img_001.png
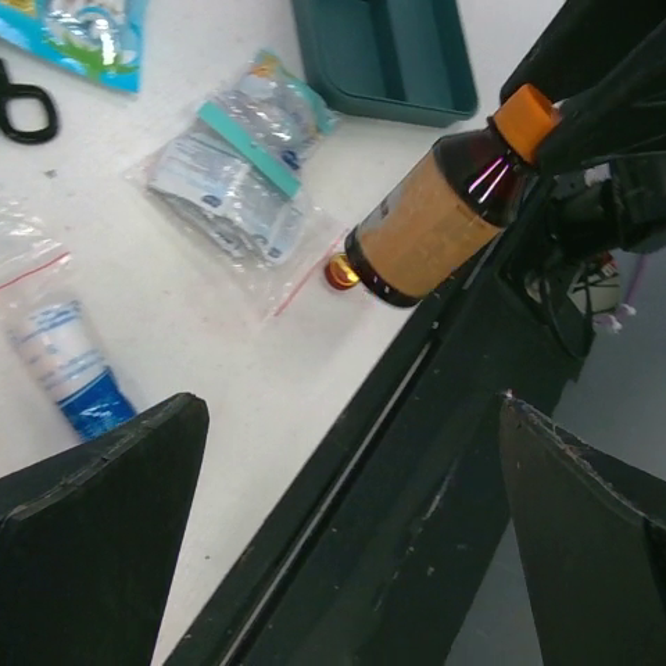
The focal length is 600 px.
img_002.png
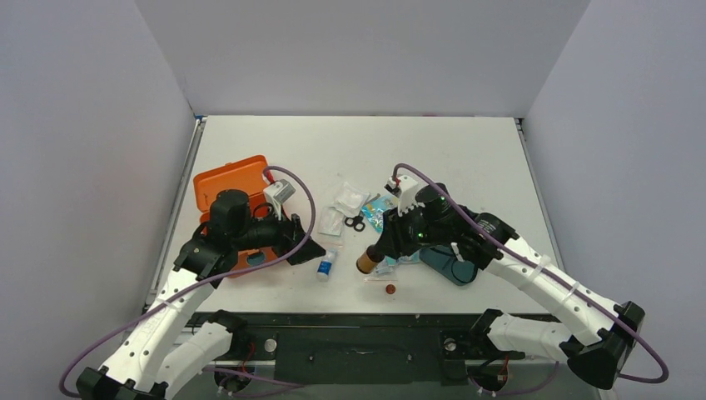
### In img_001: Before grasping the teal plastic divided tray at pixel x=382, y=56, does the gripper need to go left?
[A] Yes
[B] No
[B] No

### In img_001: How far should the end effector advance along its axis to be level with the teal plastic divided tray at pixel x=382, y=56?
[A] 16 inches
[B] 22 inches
[A] 16 inches

